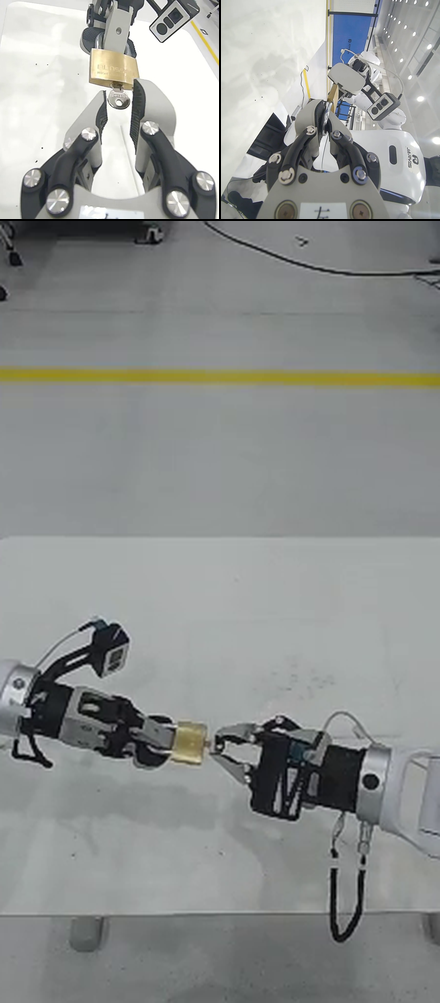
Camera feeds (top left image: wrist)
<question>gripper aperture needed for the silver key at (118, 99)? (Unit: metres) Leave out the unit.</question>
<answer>0.018</answer>
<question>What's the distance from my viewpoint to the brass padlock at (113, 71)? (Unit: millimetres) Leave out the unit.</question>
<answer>146</answer>
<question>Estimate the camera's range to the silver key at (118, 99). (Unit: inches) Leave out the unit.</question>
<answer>5.8</answer>
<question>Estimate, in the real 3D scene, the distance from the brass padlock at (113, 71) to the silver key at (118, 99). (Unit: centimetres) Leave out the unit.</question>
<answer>2.5</answer>
